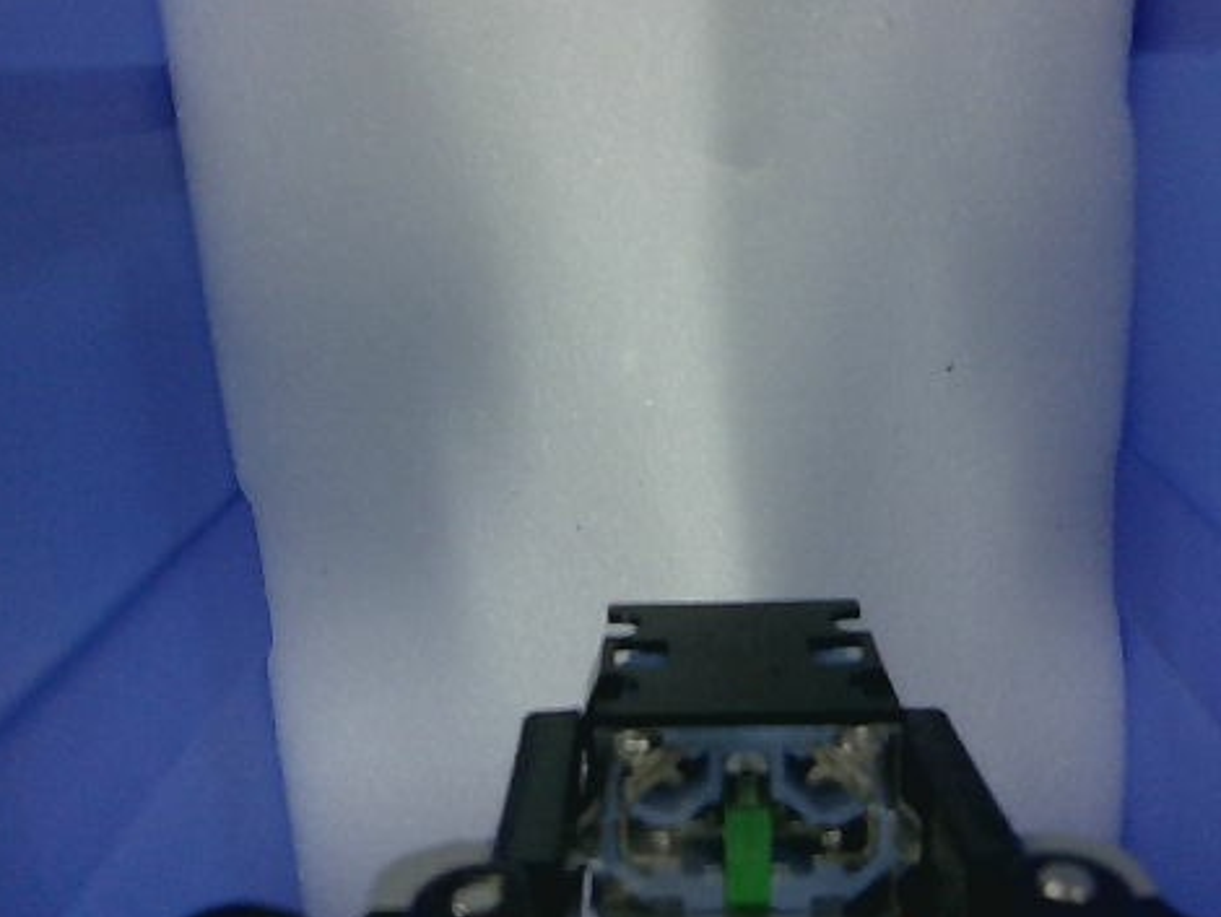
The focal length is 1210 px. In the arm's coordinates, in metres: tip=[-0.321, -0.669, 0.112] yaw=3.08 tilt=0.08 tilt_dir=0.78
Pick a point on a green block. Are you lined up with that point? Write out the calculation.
Green block: pixel (741, 827)
Where the gripper would land: (733, 780)
Offset right in the picture ≈ 0.001 m
Offset up in the picture ≈ 0.008 m, after correcting for the viewing angle (in raw pixels, the point is below the landing spot)
Picture right, in the arm's axes = (cos(yaw), sin(yaw)) = (cos(3.08), sin(3.08)) = (-0.998, 0.062)
Picture up, in the arm's axes = (-sin(yaw), cos(yaw)) = (-0.062, -0.998)
Move = offset right * picture right + offset up * picture up = 0.001 * (-0.998, 0.062) + 0.008 * (-0.062, -0.998) = (-0.001, -0.008) m
Goal = tip + move = (-0.321, -0.669) + (-0.001, -0.008) = (-0.322, -0.677) m
Length of the move = sqrt((-0.001)^2 + (-0.008)^2) = 0.008 m
Lined up (within 0.02 m)? 0.008 < 0.02, so yes
